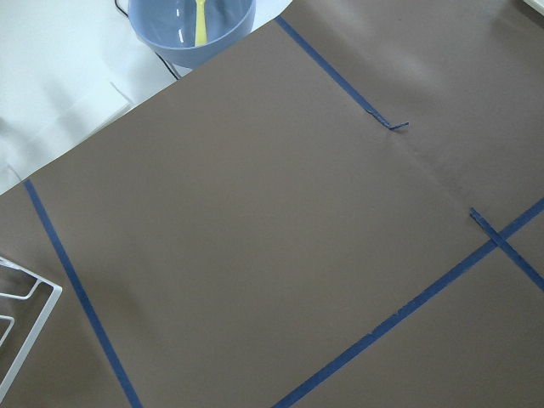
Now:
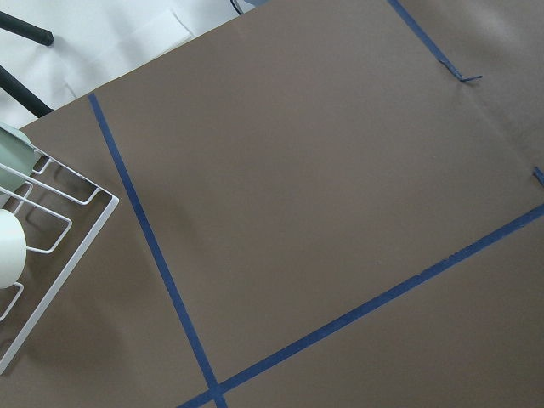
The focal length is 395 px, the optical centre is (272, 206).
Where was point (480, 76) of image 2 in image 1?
[407, 123]
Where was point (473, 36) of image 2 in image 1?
[397, 83]
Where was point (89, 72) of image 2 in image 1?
[30, 151]
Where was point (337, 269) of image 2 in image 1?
[288, 337]
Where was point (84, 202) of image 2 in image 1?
[25, 297]
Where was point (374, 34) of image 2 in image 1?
[302, 91]
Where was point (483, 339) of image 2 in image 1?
[441, 393]
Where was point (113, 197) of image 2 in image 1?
[55, 287]
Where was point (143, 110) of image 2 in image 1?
[80, 192]
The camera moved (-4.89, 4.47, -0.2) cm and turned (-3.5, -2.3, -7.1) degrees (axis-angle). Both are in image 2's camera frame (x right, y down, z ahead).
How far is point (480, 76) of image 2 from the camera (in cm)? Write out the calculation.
Match in image 1: (407, 123)
Lens distortion: small
Without the rotation = (407, 123) rotated by (3.5, 2.3, 7.1) degrees = (438, 115)
Disparity in x = 438 − 480 = -42 px
Pixels from centre = 438 − 272 = 166 px
Depth = (focal length × move right − pixels from centre × move ahead) / disparity = (395 × (-4.89) − 166 × (-0.2)) / (-42) = (-1931.55 − (-33.2)) / (-42) = -1898.35 / (-42) = 45.2 cm
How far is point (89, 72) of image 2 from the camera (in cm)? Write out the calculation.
Match in image 1: (30, 151)
Lens distortion: small
Without the rotation = (30, 151) rotated by (3.5, 2.3, 7.1) degrees = (58, 99)
Disparity in x = 58 − 89 = -31 px
Pixels from centre = 58 − 272 = -214 px
Depth = (focal length × move right − pixels from centre × move ahead) / disparity = (395 × (-4.89) − (-214) × (-0.2)) / (-31) = (-1931.55 − 42.8) / (-31) = -1974.35 / (-31) = 63.7 cm
